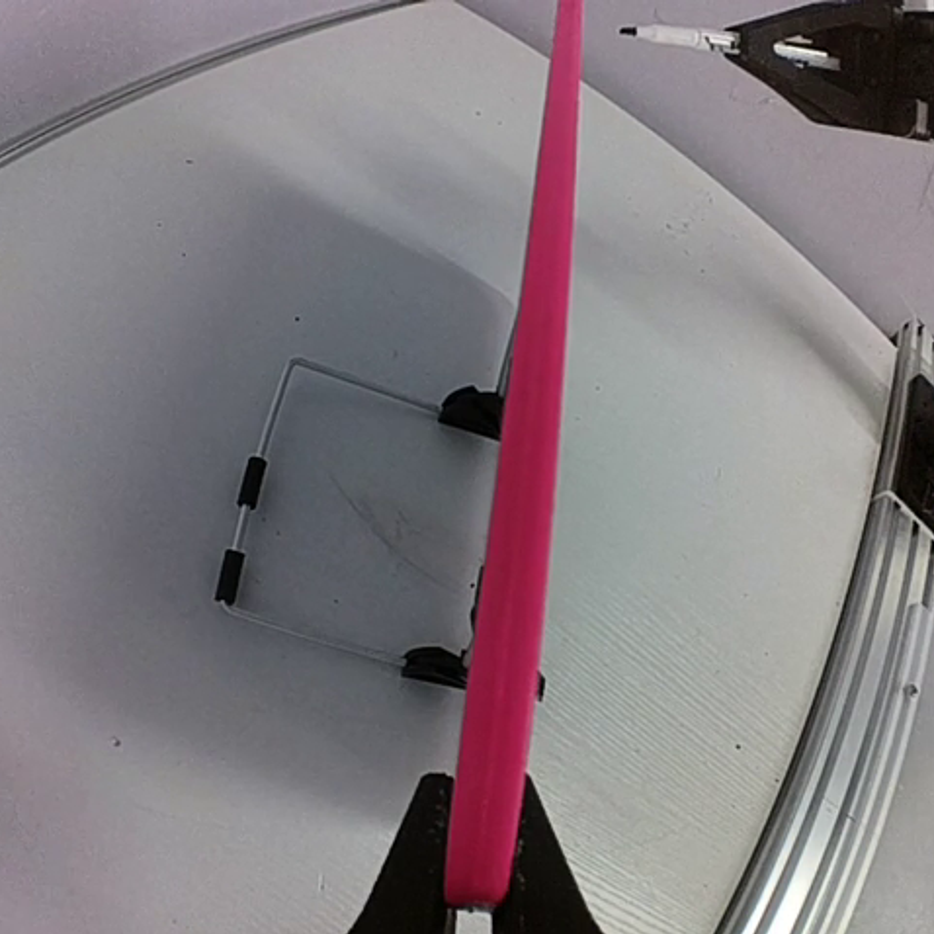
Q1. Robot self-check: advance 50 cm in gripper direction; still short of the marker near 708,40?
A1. no

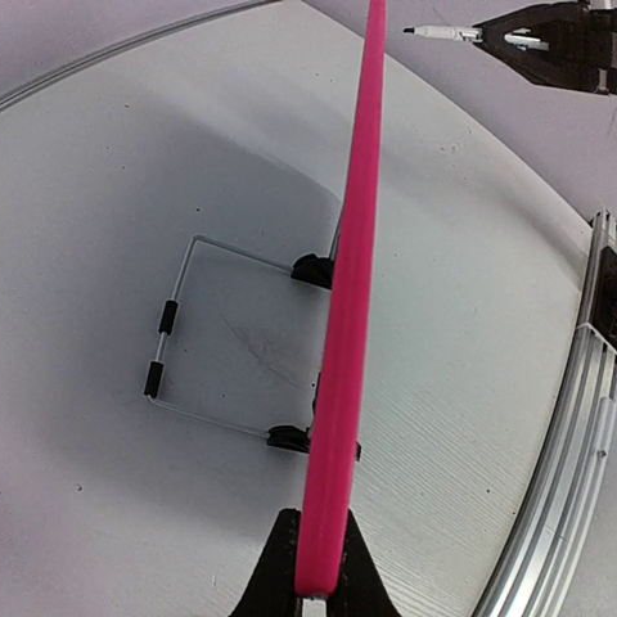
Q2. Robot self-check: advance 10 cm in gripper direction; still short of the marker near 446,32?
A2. yes

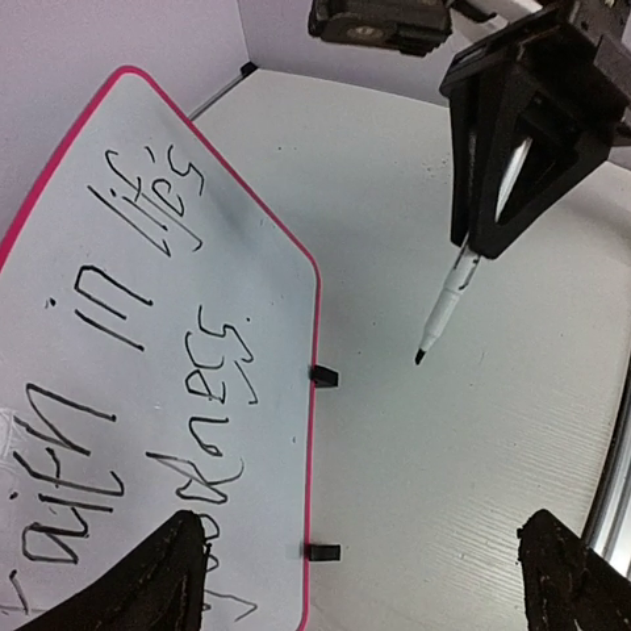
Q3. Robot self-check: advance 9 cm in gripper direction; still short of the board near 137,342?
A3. yes

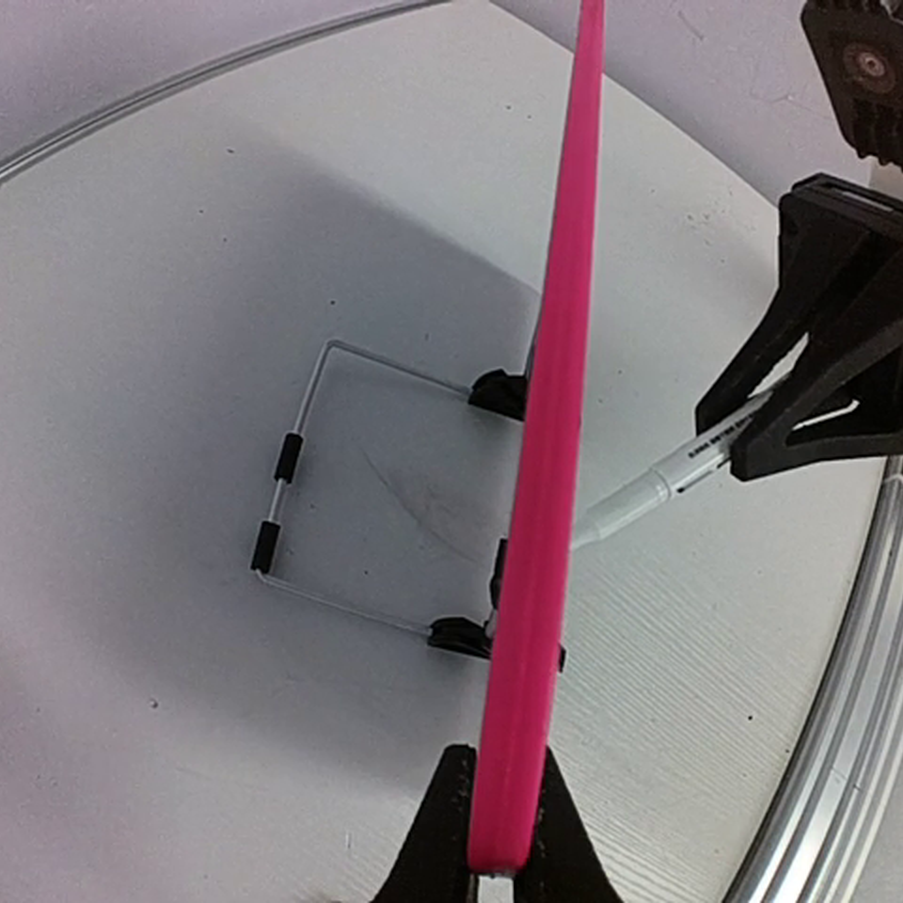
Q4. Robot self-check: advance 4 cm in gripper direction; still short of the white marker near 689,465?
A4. yes

